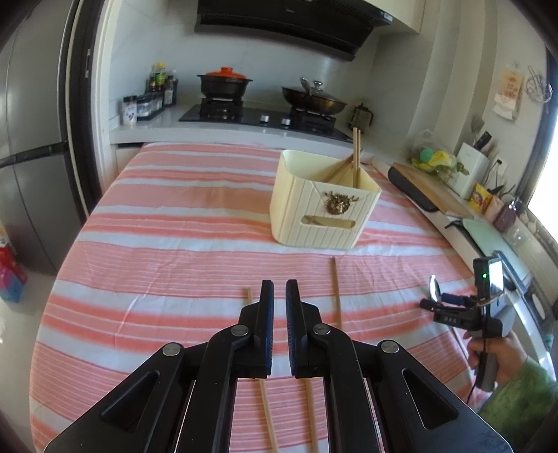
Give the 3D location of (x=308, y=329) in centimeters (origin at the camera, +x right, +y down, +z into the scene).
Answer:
(1.1, 3.9, 7.7)

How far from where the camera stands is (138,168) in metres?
0.472

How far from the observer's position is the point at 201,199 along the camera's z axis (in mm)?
420

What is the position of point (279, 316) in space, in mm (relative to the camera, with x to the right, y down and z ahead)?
(1, 113, 264)

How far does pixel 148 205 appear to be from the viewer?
1.222 ft

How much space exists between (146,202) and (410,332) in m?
0.522

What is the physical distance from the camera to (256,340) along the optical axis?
0.072 metres

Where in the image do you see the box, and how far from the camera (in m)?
[314, 215], 0.337 m

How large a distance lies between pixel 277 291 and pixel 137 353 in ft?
0.656

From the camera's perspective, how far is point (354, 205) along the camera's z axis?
12.96 inches

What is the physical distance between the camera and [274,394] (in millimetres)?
182

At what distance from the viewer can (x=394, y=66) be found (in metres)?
0.868

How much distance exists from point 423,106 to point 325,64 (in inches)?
24.24

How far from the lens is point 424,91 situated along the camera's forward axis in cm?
74.2

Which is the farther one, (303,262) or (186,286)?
(303,262)

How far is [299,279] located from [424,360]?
23.9 cm

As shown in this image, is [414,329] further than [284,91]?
No

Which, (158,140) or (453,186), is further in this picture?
(453,186)
